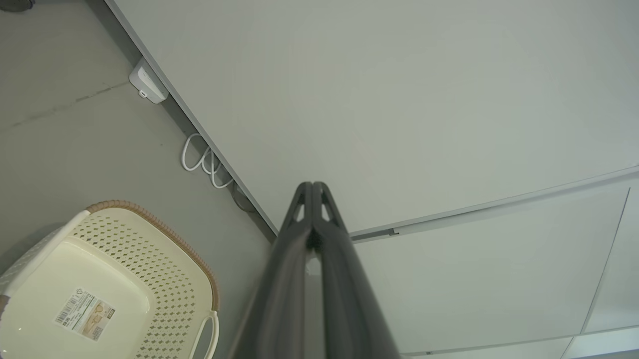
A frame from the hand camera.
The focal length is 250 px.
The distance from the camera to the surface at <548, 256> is 89.3 cm.
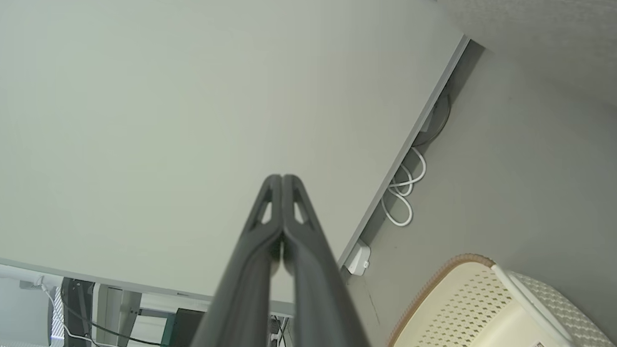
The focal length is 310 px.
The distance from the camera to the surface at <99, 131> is 61.8 cm.
